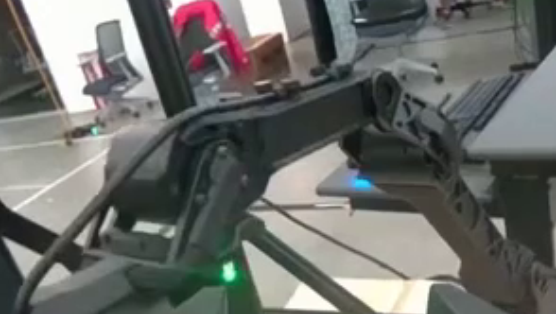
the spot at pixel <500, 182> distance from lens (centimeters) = 99.9
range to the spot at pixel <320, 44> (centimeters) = 586.5
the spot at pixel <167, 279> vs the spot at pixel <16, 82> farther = spot at pixel <16, 82>
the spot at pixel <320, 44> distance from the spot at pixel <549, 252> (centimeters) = 500.5
